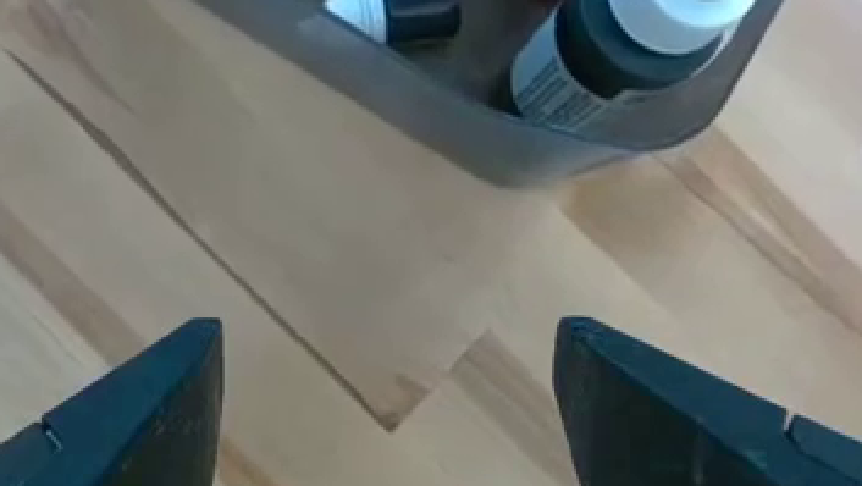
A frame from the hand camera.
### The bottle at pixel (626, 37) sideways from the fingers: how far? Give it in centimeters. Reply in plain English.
The lateral move that lines the hand up with the bottle at pixel (626, 37) is 5.4 centimetres right.

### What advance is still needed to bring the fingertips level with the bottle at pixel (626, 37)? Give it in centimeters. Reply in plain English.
Measured along the approach axis, the fingertips are short of the bottle at pixel (626, 37) by 8.4 centimetres.

